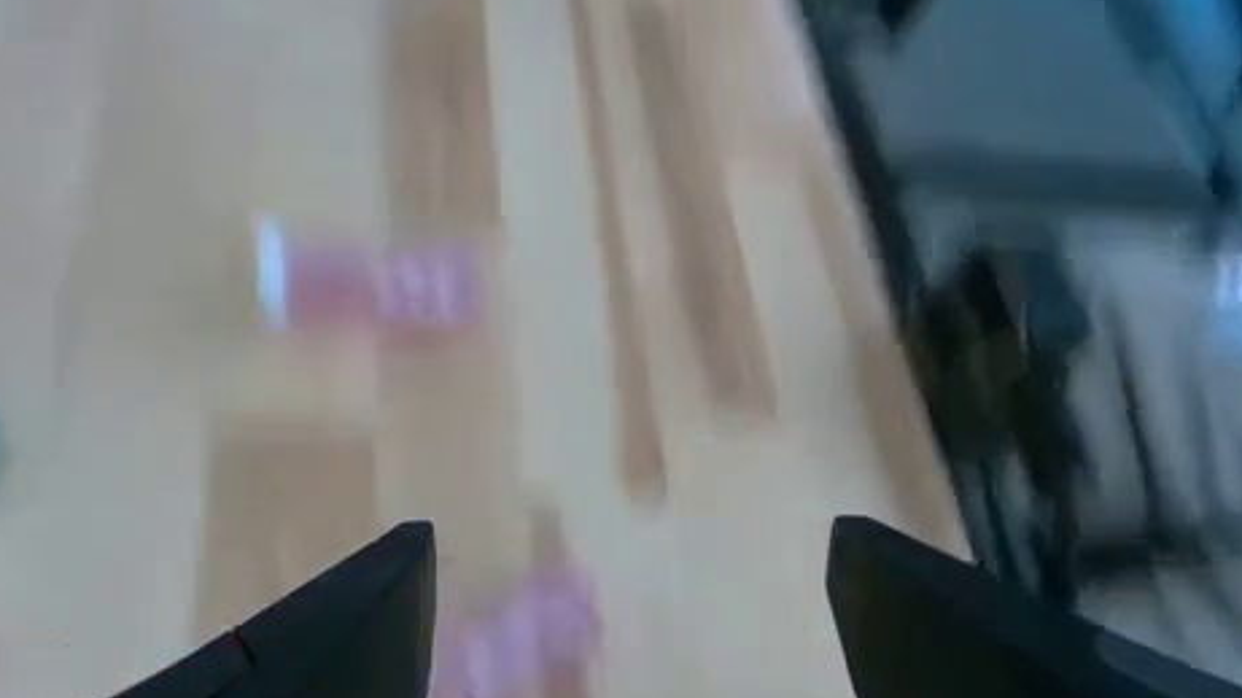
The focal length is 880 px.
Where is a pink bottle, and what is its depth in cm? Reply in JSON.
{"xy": [343, 287], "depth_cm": 28.2}
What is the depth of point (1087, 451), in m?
0.26
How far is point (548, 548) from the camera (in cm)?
25.6
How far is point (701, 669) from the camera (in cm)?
24.8
